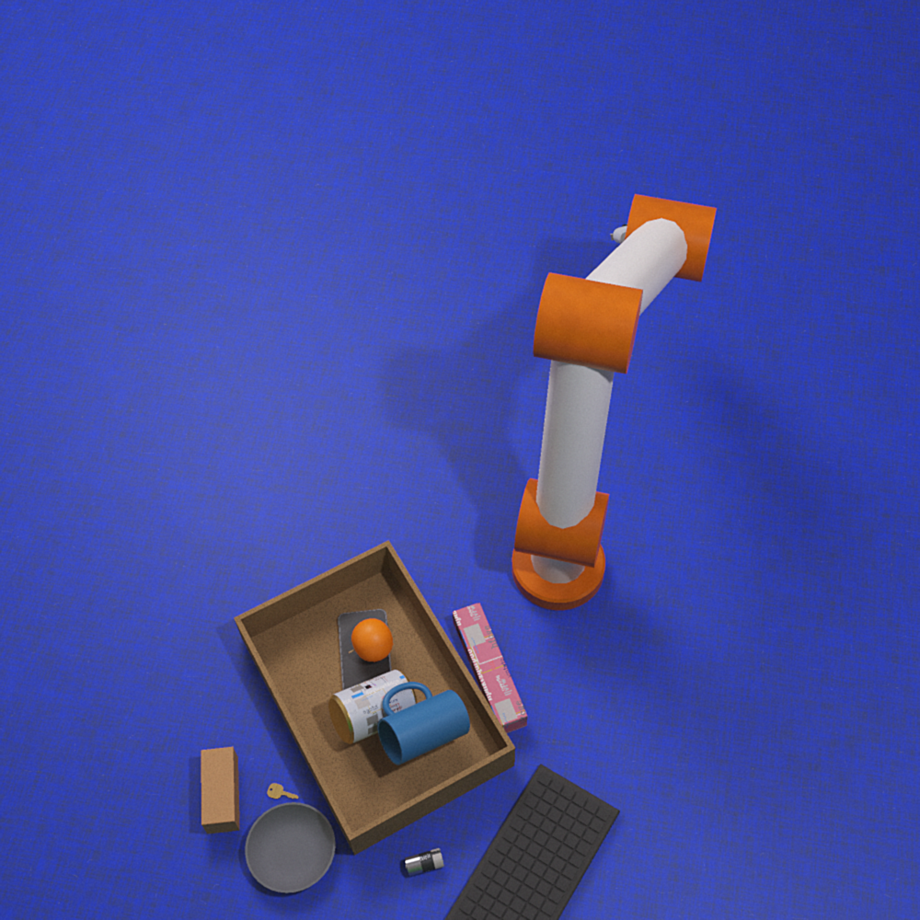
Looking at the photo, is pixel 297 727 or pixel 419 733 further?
pixel 297 727

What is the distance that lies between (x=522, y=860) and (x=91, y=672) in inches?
27.78

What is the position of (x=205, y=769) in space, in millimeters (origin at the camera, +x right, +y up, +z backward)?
(-360, -438, -1912)

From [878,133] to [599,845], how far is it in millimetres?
1488

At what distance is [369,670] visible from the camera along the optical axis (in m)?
2.023

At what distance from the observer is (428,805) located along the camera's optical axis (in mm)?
1886

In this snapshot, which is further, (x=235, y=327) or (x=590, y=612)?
(x=235, y=327)

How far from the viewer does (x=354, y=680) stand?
201.5 cm

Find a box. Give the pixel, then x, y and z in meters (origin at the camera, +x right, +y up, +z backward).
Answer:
(489,667), at (0.044, -0.305, -1.989)

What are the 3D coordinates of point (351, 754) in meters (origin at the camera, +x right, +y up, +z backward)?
(-0.157, -0.428, -1.963)

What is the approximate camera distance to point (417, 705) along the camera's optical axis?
6.221 ft

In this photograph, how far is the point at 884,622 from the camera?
6.747ft

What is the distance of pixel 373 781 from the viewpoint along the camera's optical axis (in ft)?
6.370

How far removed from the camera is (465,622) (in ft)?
6.653

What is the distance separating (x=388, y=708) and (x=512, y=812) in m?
0.228

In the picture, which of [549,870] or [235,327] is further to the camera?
[235,327]

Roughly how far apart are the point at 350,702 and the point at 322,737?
111 millimetres

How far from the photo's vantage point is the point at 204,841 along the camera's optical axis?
1905 mm
